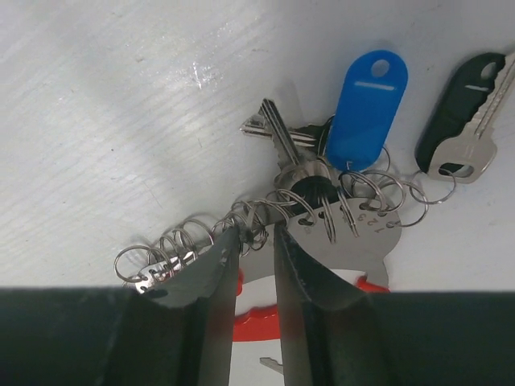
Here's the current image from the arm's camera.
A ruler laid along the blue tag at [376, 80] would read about 5 cm.
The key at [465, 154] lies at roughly 13 cm from the camera.
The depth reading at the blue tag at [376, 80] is 11 cm.
